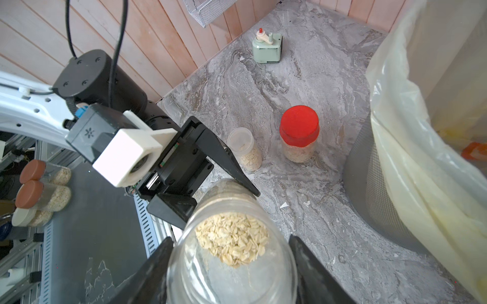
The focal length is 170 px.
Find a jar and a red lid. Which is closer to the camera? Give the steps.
Jar: pixel (43, 171), depth ≈ 57.8 cm
Red lid: pixel (300, 124), depth ≈ 30.5 cm
Compare the depths: 30.5 < 57.8
Closer to the camera: red lid
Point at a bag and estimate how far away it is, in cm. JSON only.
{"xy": [427, 73], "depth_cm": 19.6}
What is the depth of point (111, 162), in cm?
10.6
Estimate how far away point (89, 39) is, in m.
0.513
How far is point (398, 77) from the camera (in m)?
0.126
